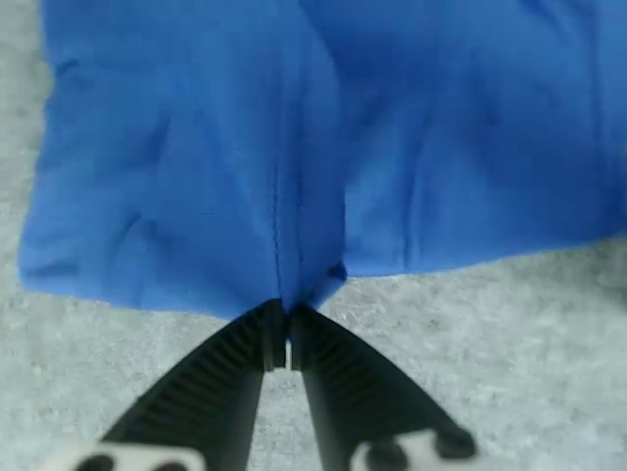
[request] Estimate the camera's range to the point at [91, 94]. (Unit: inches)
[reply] 7.4 inches
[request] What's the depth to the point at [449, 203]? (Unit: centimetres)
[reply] 18.8 centimetres
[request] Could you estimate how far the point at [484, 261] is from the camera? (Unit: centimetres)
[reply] 19.8 centimetres
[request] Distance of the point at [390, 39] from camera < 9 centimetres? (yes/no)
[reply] no
